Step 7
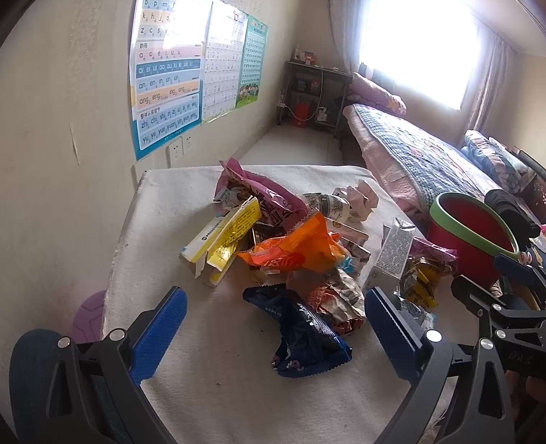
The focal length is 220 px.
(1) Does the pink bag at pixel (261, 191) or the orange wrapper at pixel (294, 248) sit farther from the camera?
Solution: The pink bag.
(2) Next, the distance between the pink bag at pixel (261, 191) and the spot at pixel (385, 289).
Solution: 209 mm.
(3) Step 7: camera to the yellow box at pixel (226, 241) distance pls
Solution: 246 mm.
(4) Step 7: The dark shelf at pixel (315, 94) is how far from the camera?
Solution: 2143 mm.
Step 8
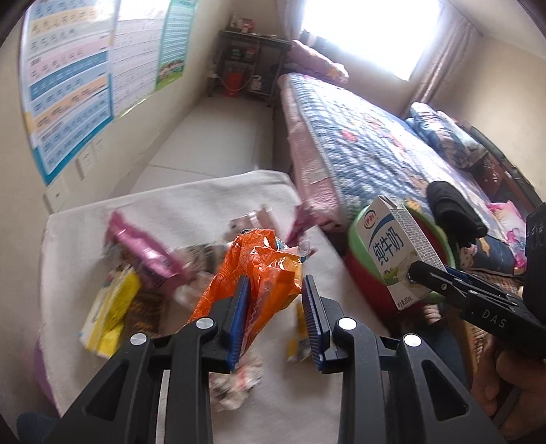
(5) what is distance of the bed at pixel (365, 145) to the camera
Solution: 762 mm.
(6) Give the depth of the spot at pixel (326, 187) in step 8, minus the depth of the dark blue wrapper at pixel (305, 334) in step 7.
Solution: 338 mm.
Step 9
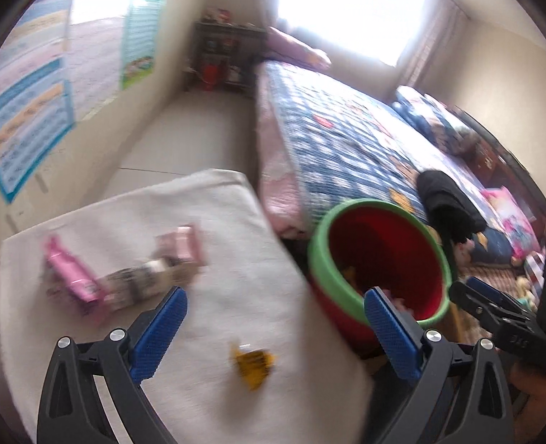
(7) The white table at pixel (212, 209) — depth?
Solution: 360 mm.
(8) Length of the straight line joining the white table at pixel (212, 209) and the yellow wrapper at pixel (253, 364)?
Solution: 249 mm.
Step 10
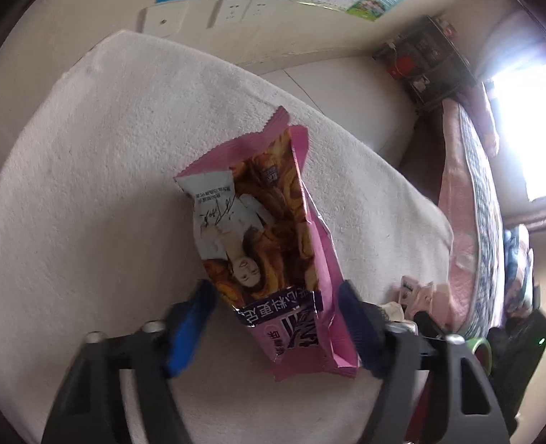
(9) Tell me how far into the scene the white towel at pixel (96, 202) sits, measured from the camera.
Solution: 93 mm.
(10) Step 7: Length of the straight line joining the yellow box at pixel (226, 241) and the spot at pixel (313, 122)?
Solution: 2373 mm.
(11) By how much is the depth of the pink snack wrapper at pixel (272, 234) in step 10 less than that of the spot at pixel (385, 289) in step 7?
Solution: 148 mm.
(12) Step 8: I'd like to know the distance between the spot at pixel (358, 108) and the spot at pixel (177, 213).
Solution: 1366 mm.
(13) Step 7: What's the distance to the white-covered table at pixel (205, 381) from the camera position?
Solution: 157 mm.
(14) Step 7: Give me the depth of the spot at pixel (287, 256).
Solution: 201 mm.
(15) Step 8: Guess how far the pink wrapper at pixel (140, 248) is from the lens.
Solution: 249 mm.
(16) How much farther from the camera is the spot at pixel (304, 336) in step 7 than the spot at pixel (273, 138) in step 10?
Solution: 80 mm.
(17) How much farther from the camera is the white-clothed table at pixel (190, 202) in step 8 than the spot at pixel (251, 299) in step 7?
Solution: 186 mm.
